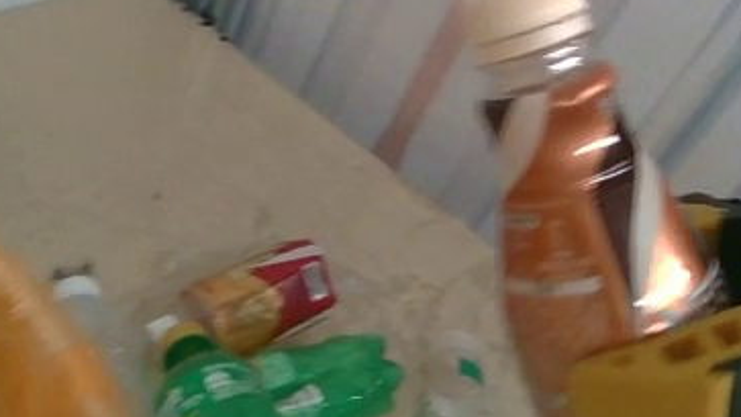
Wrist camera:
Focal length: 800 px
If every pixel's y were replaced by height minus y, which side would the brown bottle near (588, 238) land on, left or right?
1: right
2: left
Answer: 1
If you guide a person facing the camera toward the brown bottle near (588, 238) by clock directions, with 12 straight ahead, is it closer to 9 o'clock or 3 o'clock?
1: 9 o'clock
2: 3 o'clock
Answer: 1
